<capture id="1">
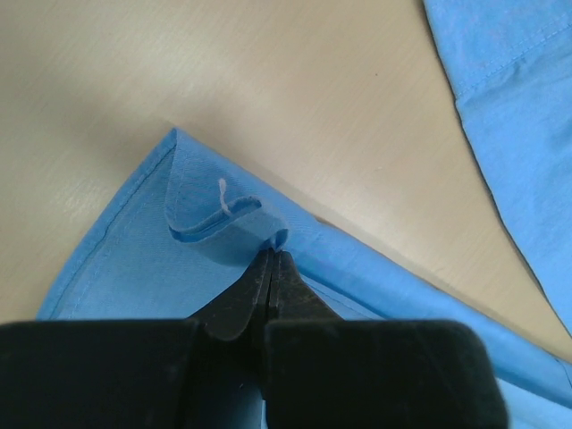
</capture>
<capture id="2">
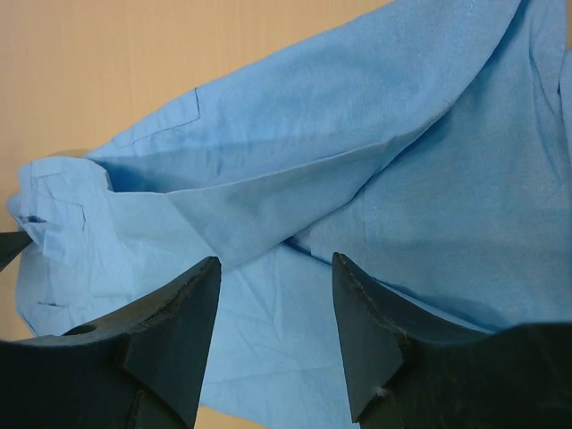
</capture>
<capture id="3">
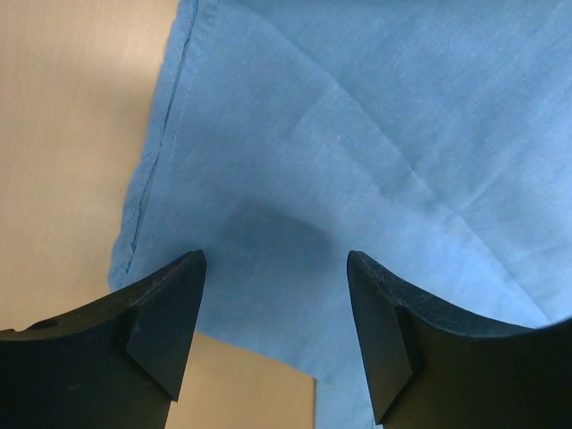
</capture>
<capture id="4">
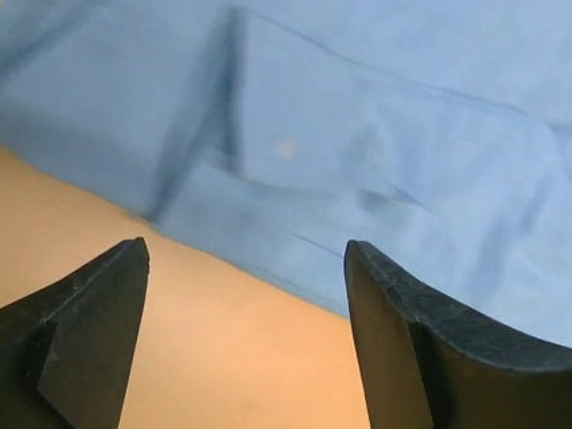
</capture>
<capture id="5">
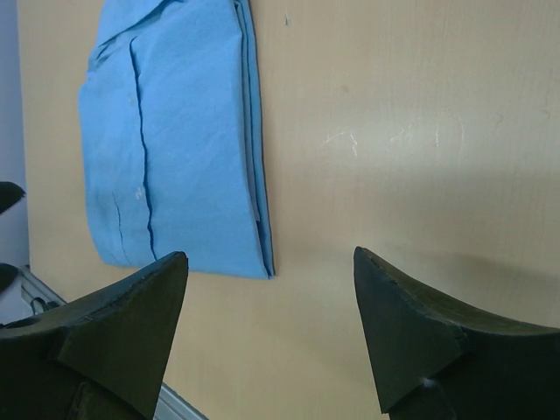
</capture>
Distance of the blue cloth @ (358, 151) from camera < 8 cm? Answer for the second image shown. No
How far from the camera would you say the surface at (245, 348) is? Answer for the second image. 26.3 cm
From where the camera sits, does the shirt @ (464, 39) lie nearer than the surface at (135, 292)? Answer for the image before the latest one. No
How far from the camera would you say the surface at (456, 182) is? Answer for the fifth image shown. 17.0 cm
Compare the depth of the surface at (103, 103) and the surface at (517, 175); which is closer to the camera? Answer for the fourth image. The surface at (103, 103)
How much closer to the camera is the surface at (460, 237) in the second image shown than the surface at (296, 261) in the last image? 7.0 cm
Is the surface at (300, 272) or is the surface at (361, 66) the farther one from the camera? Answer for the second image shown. The surface at (300, 272)
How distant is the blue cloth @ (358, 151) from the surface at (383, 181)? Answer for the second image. 2.1 cm
